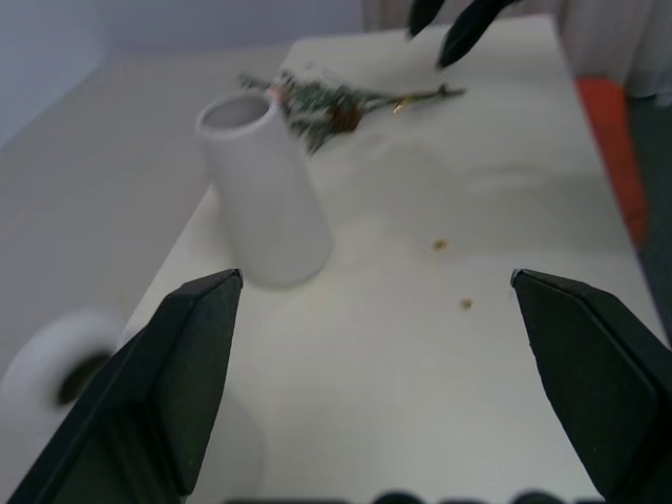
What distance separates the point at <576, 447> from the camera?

Approx. 0.078 meters

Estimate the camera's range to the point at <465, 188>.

Approx. 0.389 meters

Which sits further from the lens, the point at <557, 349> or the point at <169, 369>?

The point at <557, 349>

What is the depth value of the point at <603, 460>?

Approx. 0.071 meters

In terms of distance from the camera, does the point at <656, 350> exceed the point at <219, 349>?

No

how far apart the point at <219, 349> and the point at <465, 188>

Approx. 0.345 meters

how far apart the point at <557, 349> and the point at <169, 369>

Approx. 0.075 meters

